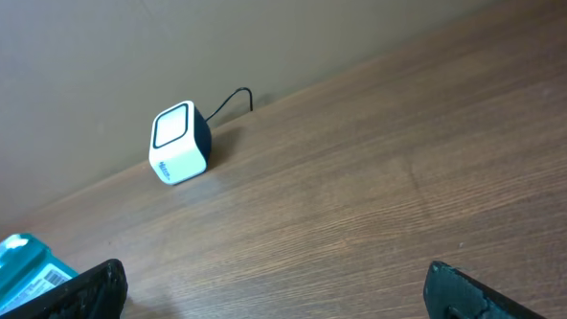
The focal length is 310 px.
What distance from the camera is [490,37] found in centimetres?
44.2

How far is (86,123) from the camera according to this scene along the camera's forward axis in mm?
653

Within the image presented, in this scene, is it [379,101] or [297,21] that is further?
[297,21]

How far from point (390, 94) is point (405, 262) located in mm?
270

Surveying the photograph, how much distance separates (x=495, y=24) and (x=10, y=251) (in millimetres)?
659

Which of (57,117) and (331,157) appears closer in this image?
(331,157)

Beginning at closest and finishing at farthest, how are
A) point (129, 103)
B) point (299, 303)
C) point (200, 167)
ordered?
1. point (299, 303)
2. point (200, 167)
3. point (129, 103)

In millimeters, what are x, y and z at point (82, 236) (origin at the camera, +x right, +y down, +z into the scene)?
(-352, 135, 531)

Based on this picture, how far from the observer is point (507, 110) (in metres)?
0.32

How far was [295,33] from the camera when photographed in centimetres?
56.9

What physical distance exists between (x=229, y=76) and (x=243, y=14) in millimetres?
117

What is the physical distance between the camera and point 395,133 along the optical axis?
0.37 metres

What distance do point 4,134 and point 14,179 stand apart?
127mm

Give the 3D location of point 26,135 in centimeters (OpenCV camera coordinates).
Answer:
(-56.6, -5.3, 66.2)

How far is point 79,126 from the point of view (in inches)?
25.84

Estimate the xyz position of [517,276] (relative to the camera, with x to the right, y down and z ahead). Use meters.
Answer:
(0.153, 0.076, 0.204)

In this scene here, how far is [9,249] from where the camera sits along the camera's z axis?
277mm

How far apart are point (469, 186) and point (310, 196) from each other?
15.4 cm

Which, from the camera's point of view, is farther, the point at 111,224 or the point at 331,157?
the point at 111,224

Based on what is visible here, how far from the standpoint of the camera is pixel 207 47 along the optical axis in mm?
579

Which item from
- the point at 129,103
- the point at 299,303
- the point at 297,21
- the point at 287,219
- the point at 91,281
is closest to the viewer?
the point at 91,281

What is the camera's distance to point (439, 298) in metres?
0.09

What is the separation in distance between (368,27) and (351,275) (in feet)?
1.53
